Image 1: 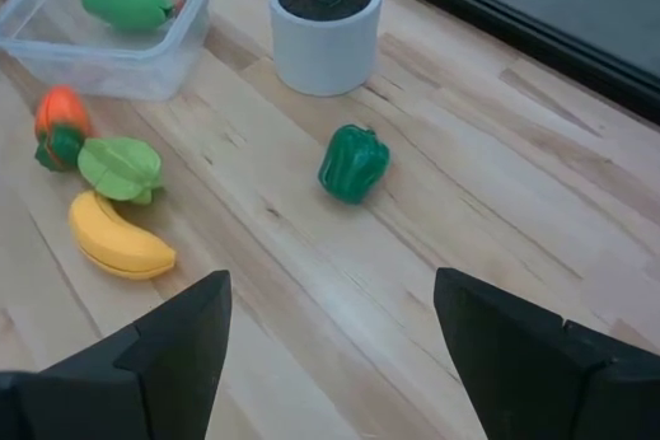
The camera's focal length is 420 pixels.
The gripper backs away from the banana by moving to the right.
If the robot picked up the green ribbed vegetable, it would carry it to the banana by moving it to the left in the frame.
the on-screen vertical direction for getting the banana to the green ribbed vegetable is up
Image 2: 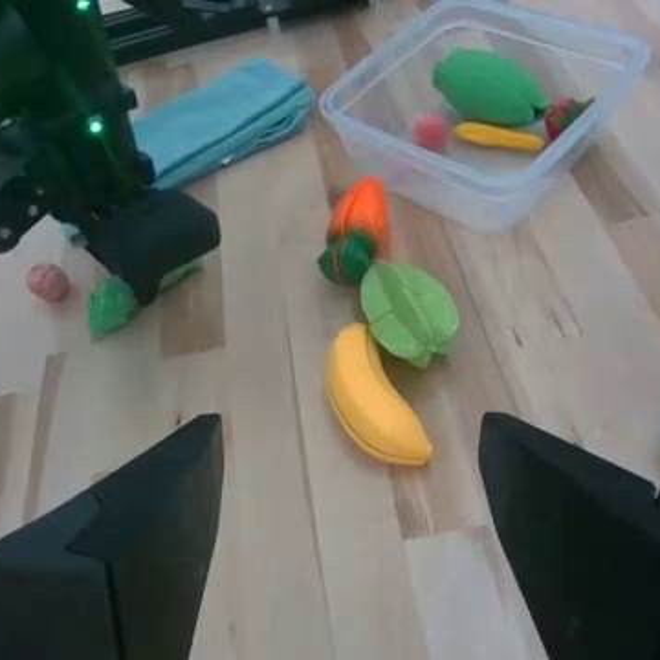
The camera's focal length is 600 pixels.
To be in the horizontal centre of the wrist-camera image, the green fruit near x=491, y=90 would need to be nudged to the left.
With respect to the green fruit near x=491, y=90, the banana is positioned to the left in the frame.
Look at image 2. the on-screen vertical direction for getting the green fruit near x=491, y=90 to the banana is down
